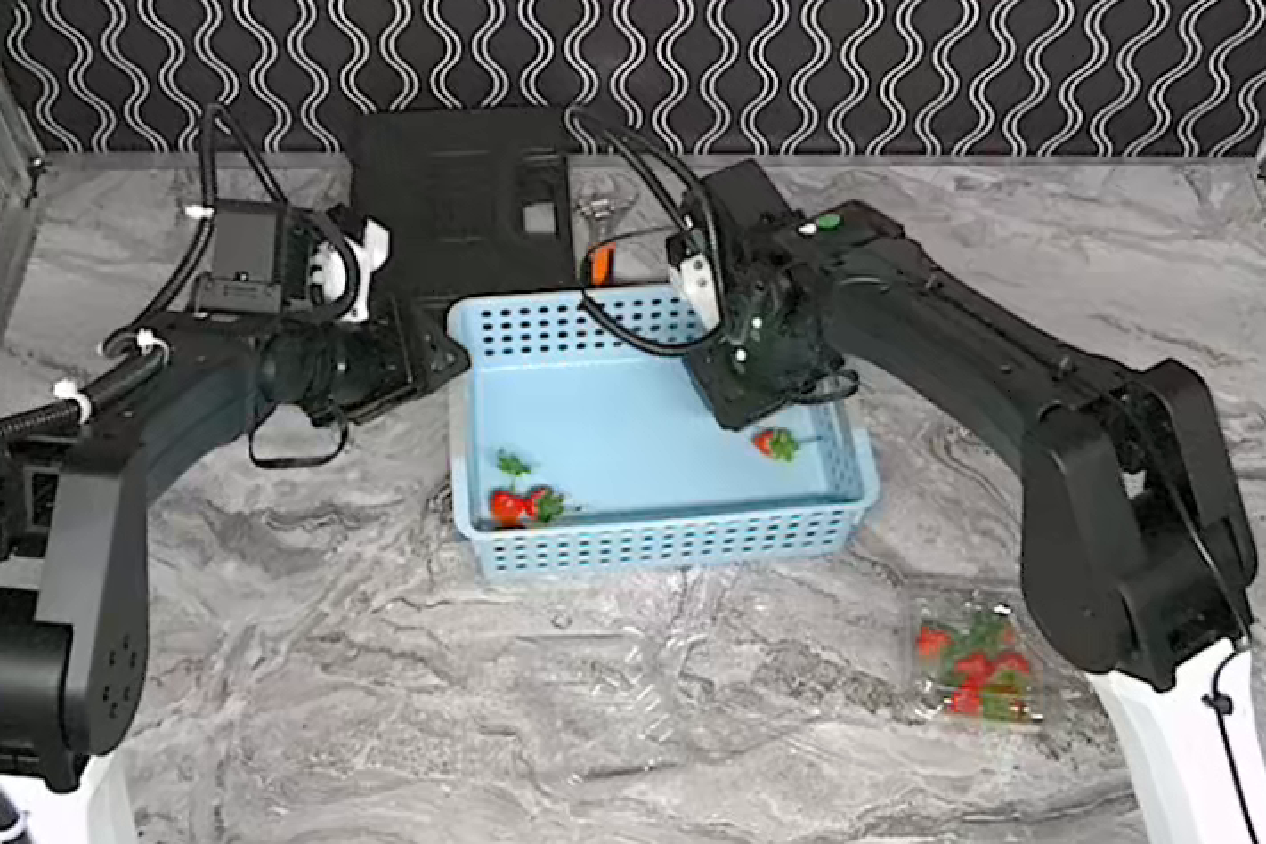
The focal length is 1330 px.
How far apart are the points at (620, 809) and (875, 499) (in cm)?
26.7
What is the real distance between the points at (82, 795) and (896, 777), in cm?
53.9
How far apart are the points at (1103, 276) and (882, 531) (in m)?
0.338
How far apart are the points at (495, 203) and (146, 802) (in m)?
0.525
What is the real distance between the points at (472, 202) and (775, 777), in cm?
52.0
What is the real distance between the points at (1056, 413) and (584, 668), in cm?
41.9
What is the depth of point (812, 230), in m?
0.778
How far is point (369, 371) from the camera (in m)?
0.876
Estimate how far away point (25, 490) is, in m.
0.557
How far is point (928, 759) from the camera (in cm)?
88.6
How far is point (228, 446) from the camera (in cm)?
71.1
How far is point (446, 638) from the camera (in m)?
0.936
